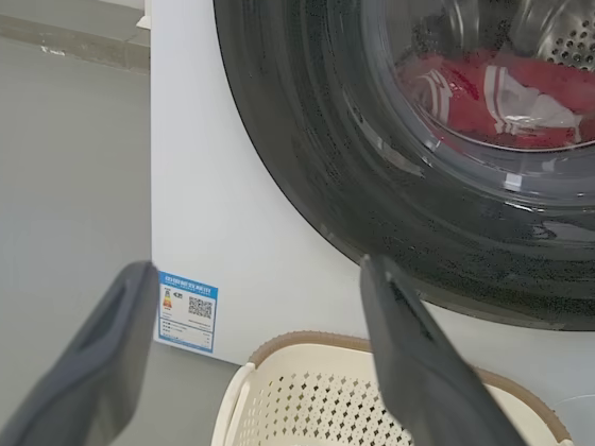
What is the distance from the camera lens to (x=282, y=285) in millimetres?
479

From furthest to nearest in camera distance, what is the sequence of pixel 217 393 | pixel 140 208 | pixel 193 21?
1. pixel 140 208
2. pixel 217 393
3. pixel 193 21

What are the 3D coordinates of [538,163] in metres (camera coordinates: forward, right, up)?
(0.422, 0.194, 0.049)

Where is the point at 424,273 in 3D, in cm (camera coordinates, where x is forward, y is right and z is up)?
(39.8, 9.5, -3.7)

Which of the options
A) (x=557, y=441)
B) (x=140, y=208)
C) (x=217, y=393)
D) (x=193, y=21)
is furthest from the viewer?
(x=140, y=208)

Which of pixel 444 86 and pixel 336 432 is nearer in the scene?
pixel 444 86

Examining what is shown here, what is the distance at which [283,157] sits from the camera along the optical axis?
36.2cm

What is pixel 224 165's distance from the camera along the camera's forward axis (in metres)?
0.41

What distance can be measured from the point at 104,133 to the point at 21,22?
37.5 cm

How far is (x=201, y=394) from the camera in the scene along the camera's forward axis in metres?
0.55

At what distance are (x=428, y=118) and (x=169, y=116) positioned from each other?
20.6cm

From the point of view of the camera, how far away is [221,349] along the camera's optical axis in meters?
0.55

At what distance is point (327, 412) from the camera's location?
51.6 cm

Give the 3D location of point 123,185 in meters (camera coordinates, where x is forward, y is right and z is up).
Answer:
(0.787, -0.269, 0.058)

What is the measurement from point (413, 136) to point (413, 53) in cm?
6.2

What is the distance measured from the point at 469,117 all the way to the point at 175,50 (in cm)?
25.3

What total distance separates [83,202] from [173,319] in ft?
1.02

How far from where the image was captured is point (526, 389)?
499 mm

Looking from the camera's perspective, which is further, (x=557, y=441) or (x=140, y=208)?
(x=140, y=208)

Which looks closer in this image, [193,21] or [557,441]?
[193,21]

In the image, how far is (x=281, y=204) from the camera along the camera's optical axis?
42.3 centimetres

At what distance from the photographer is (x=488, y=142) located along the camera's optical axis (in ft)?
1.49

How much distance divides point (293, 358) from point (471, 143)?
24.5cm
